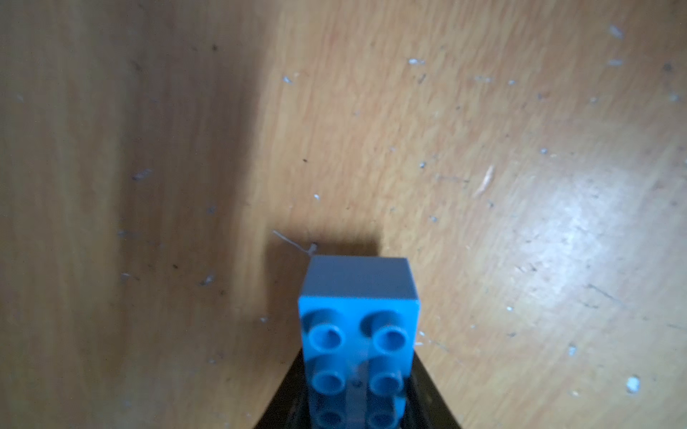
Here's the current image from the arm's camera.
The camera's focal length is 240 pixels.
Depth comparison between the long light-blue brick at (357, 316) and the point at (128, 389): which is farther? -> the point at (128, 389)
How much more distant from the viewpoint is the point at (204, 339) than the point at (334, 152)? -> 32 mm
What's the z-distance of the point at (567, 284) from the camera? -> 87 mm
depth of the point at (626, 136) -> 73 mm
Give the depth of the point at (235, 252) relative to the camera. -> 105 mm
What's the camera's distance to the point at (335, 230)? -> 95 mm
